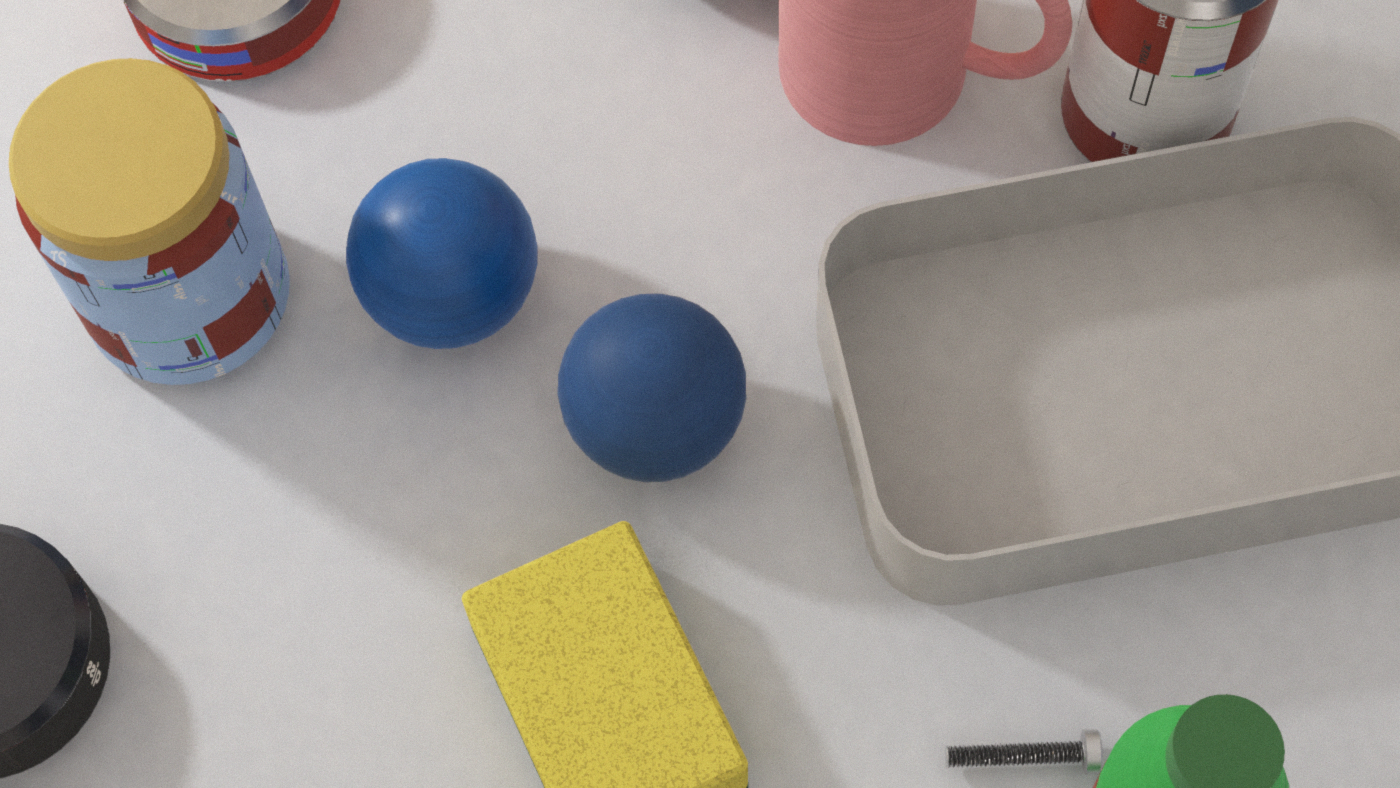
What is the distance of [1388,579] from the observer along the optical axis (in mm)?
837

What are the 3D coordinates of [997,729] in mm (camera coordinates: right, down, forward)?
(103, 116, 819)

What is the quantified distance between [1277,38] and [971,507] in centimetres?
23.4

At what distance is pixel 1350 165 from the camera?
0.884 meters

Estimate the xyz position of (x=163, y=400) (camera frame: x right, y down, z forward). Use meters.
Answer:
(-0.198, 0.002, 0.876)

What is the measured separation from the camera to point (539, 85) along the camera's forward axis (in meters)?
0.927

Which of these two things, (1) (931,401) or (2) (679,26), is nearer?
(1) (931,401)

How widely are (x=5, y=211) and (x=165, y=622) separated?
183mm

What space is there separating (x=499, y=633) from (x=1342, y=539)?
30.0 centimetres

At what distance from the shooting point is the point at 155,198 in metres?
0.782

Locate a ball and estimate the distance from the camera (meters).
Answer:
(652, 387), 0.804 meters

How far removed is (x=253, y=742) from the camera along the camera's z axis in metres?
0.823

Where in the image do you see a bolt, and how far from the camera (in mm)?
(1032, 753), 805 mm

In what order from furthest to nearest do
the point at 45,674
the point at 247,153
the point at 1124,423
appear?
1. the point at 247,153
2. the point at 1124,423
3. the point at 45,674

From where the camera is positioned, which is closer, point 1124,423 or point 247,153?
point 1124,423

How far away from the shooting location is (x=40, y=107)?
2.614 ft

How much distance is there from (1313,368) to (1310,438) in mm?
28

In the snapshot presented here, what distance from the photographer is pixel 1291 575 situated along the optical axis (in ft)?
2.751

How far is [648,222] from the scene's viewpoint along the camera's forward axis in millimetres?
901
